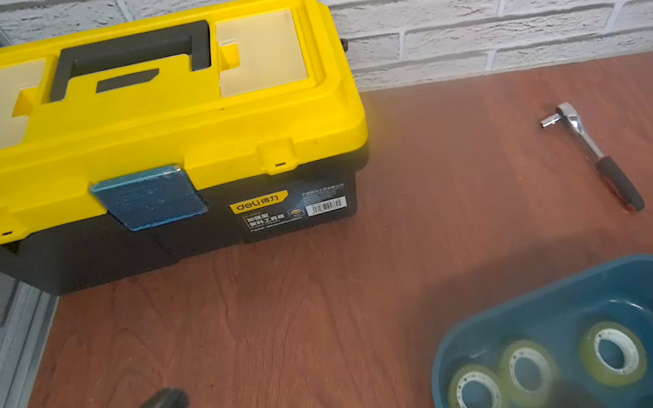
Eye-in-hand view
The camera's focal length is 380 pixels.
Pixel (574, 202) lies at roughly 411 mm from the camera.
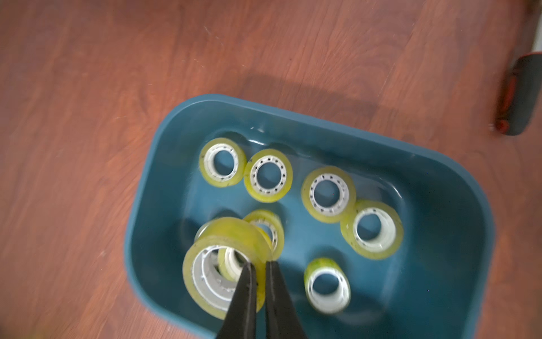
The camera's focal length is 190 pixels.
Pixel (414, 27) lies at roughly 198 mm from the camera.
